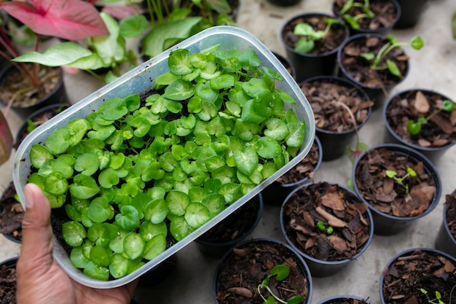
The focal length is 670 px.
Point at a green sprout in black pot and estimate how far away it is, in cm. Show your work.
Location: (388, 49)
Edge pixels: (371, 64), (421, 39)
Size in the image = sqrt((421 - 371)^2 + (64 - 39)^2) = 56 px
Real size: about 6.5 cm
Depth = focal length * real size / size in the image = 670 * 6.5 / 56 = 77.8 cm
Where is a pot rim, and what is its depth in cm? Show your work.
Location: (418, 158)
Edge pixels: (355, 162), (441, 192)
Size in the image = sqrt((441 - 355)^2 + (192 - 162)^2) = 91 px
Real size: about 9.4 cm
Depth = focal length * real size / size in the image = 670 * 9.4 / 91 = 69.2 cm
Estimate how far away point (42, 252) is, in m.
0.521
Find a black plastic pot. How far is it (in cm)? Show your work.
Location: (322, 264)
Edge pixels: (306, 184), (339, 270)
Size in the image = sqrt((339 - 306)^2 + (270 - 184)^2) = 92 px
Real size: about 8.8 cm
Depth = focal length * real size / size in the image = 670 * 8.8 / 92 = 64.1 cm
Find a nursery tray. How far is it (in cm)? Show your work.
Location: (144, 85)
Edge pixels: (24, 205), (277, 59)
Size in the image = sqrt((277 - 24)^2 + (205 - 59)^2) = 292 px
Real size: about 25.3 cm
Depth = focal length * real size / size in the image = 670 * 25.3 / 292 = 58.1 cm
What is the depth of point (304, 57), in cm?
78.1
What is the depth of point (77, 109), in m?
0.574
